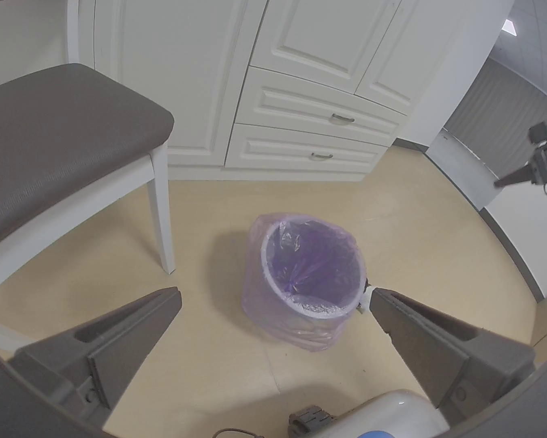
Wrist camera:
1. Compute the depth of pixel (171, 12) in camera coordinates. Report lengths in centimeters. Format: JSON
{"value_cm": 29.9}
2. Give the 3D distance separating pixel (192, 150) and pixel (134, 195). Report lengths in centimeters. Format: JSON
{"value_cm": 26.0}
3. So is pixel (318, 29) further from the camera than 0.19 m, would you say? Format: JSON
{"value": true}
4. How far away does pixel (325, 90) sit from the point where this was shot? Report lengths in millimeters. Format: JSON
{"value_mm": 594}
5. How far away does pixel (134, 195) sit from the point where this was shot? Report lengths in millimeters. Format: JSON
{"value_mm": 640}
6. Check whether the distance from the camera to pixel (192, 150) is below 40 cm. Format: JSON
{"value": false}
